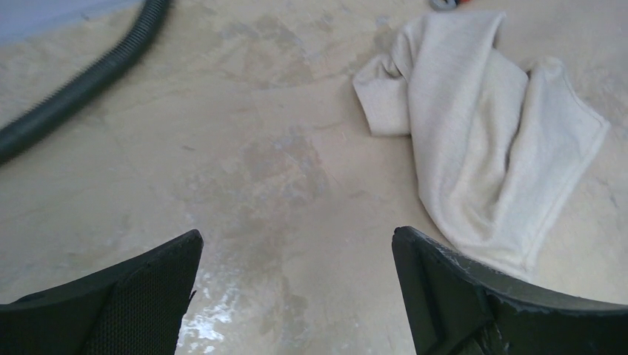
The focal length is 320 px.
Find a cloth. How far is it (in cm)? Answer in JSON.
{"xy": [504, 129], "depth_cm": 31.5}
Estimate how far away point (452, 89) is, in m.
0.295
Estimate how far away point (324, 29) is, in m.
0.378
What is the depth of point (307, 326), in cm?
28.4
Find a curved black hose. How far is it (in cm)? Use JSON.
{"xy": [47, 116], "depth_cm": 28.5}
